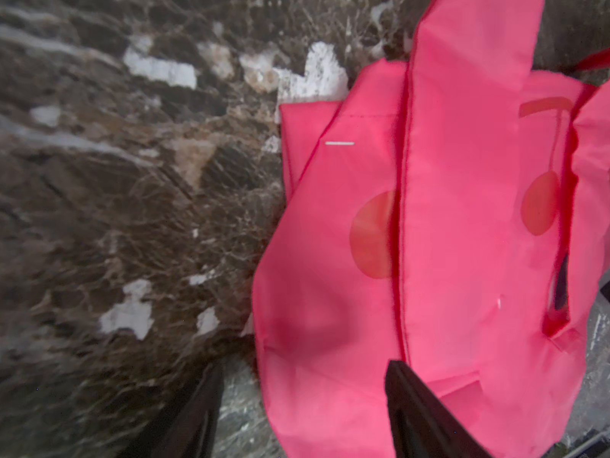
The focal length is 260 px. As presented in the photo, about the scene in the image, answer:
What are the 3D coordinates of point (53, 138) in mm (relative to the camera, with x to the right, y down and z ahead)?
(-65, -22, 66)

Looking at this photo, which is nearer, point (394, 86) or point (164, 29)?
point (164, 29)

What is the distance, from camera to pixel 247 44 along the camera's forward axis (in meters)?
0.080

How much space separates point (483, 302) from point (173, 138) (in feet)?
0.533

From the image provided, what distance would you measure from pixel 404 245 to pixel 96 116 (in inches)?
4.45

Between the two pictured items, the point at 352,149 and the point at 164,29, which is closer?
the point at 164,29

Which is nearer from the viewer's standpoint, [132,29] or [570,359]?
[132,29]

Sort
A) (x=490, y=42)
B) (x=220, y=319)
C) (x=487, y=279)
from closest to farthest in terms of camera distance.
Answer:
(x=220, y=319) < (x=490, y=42) < (x=487, y=279)

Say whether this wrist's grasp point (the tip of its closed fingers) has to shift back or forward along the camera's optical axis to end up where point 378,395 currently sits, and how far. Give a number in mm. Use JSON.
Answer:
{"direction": "forward", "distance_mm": 22}

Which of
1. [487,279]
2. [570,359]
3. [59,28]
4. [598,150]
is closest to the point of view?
[59,28]

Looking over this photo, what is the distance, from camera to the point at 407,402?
78mm

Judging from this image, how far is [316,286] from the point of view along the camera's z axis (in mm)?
101

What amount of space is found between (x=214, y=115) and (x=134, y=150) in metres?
0.025

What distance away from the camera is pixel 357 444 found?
0.118 m

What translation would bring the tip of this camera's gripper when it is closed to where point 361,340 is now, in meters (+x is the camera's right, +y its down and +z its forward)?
(0.024, -0.005, 0.016)

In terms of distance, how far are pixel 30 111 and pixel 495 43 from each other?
170 millimetres

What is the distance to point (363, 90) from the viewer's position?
95 mm

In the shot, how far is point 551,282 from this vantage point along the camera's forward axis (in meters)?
0.174

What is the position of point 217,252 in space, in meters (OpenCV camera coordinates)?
(-0.030, 0.007, 0.088)

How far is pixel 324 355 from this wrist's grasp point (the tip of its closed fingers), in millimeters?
13

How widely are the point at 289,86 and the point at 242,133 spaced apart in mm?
23

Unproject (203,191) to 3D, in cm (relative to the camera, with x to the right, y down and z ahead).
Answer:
(-3.3, -1.1, 8.3)

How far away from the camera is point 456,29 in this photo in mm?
106

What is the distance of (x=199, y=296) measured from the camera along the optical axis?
89 millimetres

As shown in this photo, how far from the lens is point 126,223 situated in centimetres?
7.6

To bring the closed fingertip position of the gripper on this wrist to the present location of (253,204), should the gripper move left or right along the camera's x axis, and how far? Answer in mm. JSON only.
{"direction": "left", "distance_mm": 18}

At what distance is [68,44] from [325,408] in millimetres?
140
